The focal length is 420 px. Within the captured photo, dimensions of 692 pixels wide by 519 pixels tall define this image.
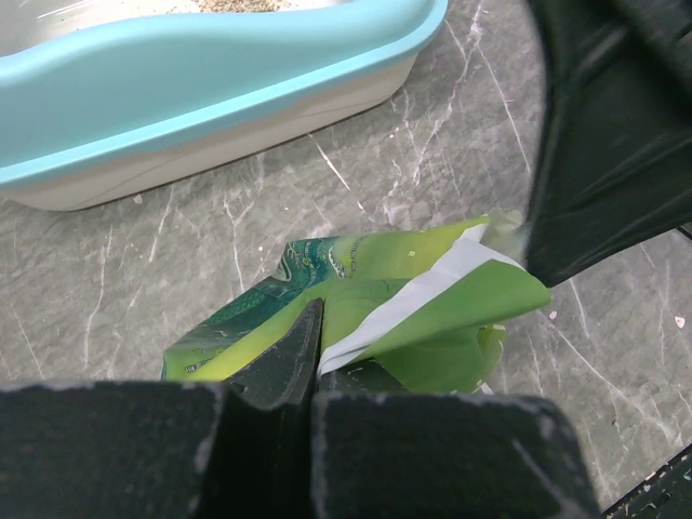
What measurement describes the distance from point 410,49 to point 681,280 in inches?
12.24

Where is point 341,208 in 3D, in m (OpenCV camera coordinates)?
(-0.003, -0.051, 0.403)

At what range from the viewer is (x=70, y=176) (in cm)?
34.1

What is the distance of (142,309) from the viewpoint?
1.223 feet

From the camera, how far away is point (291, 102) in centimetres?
34.6

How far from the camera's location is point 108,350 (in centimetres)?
36.1

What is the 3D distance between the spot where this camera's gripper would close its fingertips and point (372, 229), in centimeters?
25.1

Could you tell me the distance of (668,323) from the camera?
1.169 feet

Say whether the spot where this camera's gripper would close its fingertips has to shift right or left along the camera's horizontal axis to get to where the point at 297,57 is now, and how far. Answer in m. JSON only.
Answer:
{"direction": "left", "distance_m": 0.030}

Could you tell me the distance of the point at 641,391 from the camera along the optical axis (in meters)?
0.338

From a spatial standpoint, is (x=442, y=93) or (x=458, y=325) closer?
(x=458, y=325)

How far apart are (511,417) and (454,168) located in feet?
1.335

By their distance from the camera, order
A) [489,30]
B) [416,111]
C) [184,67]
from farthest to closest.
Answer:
[489,30], [416,111], [184,67]

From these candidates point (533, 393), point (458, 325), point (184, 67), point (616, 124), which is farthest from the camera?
point (533, 393)

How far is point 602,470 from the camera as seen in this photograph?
0.319 meters

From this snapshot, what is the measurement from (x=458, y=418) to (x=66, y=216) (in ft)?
1.541

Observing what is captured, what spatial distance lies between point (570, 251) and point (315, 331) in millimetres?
111

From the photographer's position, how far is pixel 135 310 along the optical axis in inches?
14.68

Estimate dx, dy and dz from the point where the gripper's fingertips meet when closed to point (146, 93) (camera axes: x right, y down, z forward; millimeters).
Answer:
(-137, -140, 154)

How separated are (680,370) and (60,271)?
0.546m

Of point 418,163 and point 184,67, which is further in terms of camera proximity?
point 418,163

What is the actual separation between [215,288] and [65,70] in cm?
19.4

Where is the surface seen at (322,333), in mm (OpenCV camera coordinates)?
(-6, 19, 113)

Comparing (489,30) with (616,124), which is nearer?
(616,124)

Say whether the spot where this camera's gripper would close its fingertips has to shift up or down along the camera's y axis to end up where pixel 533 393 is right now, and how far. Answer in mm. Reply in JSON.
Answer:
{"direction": "down", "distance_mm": 88}

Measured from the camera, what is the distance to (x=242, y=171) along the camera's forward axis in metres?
0.419

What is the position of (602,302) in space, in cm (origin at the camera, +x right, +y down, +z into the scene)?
(22.4, 3.5, 36.4)
